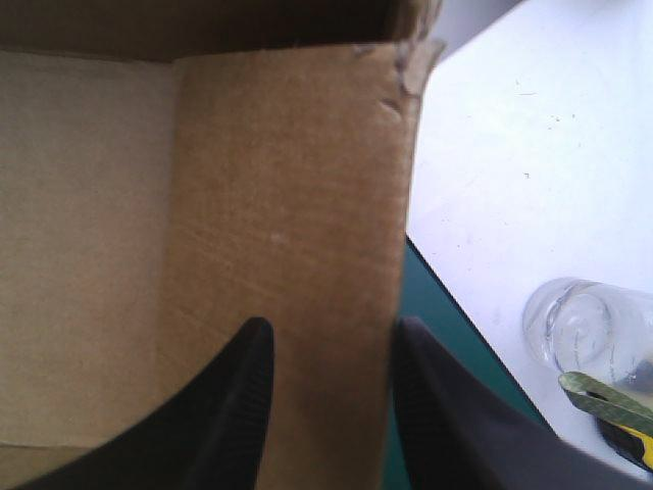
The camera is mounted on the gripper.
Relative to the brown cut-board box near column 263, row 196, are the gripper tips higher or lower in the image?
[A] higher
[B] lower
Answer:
[B]
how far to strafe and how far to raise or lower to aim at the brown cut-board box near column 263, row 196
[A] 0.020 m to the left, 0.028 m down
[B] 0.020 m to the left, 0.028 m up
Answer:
[B]
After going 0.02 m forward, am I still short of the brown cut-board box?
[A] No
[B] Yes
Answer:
[B]
